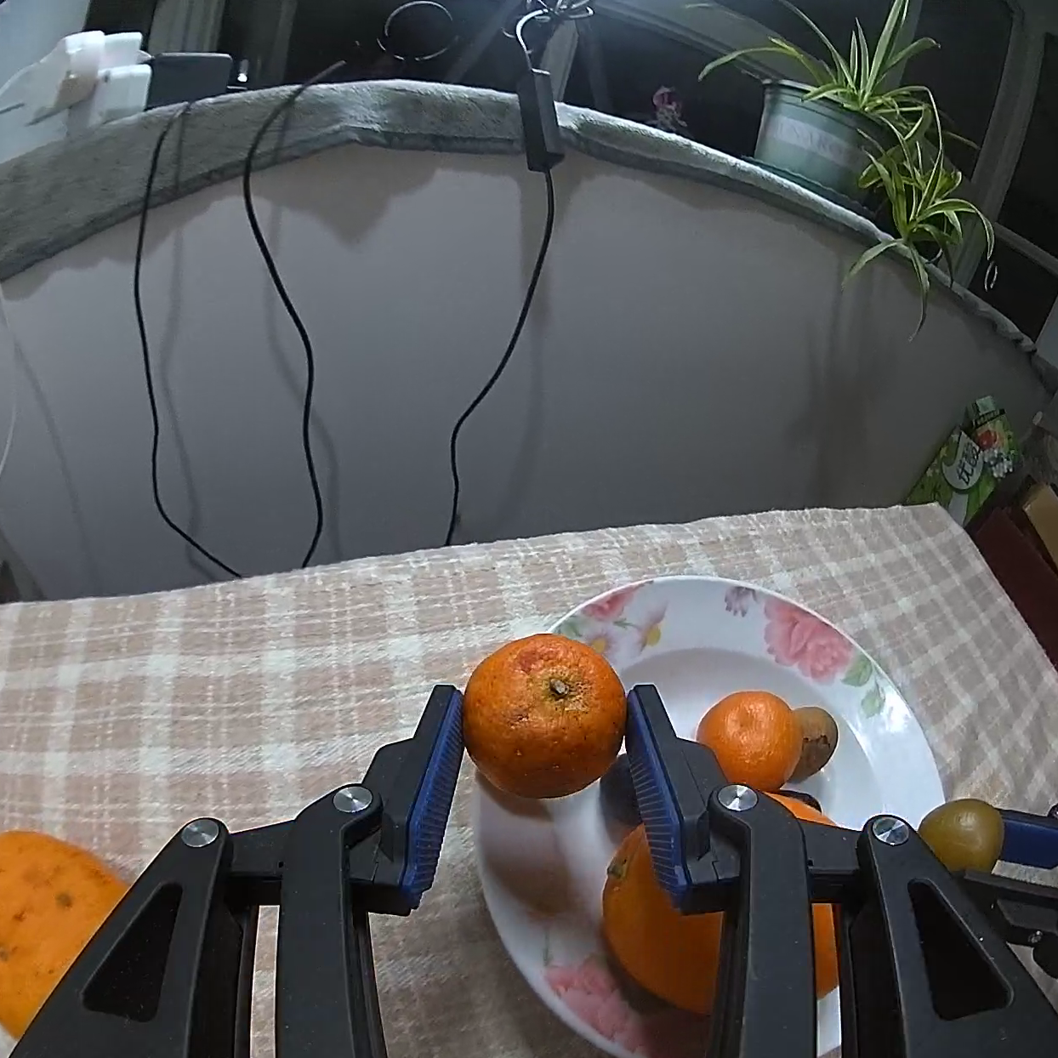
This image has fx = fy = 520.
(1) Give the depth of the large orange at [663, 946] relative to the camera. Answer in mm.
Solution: 93
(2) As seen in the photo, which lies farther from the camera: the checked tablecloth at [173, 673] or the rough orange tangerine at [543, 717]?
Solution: checked tablecloth
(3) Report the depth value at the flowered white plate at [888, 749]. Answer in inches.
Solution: 6.7
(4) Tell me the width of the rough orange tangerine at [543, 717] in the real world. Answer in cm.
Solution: 3.6
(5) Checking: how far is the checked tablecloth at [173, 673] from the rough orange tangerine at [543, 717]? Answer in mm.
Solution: 149
